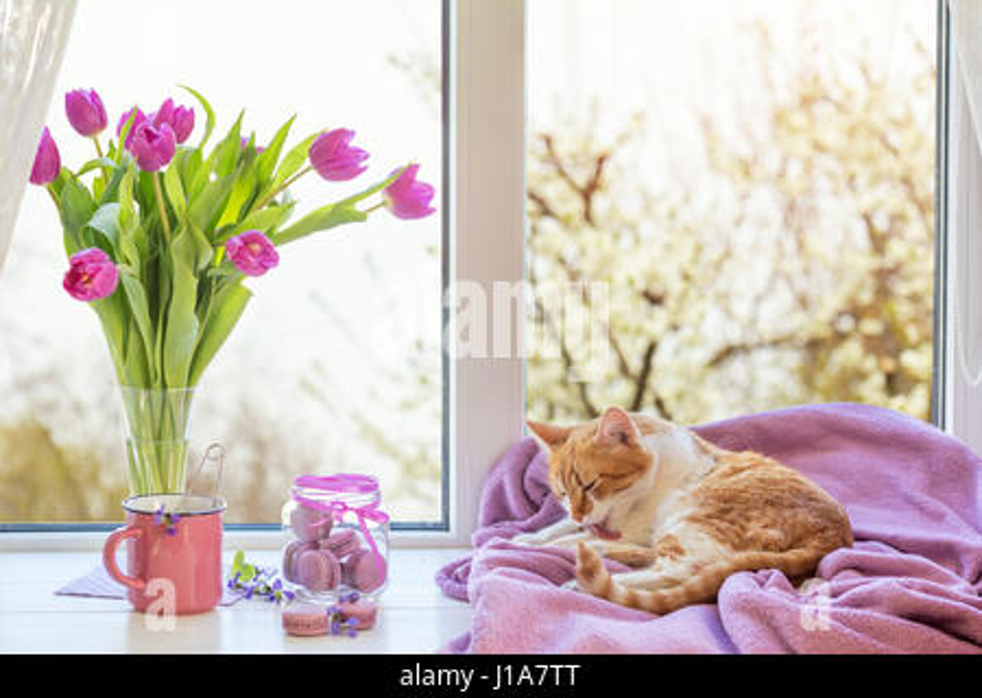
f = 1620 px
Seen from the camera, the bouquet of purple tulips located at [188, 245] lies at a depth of 141 centimeters.
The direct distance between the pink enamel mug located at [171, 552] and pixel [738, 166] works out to 69 centimeters.
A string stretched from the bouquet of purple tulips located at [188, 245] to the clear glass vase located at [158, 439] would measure 17 centimeters.
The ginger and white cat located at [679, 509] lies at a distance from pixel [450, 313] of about 35 centimeters.
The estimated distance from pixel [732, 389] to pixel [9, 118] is 77 centimeters.
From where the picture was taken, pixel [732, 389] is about 167 centimeters away.
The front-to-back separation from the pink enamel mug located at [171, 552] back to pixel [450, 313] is 28 centimeters.
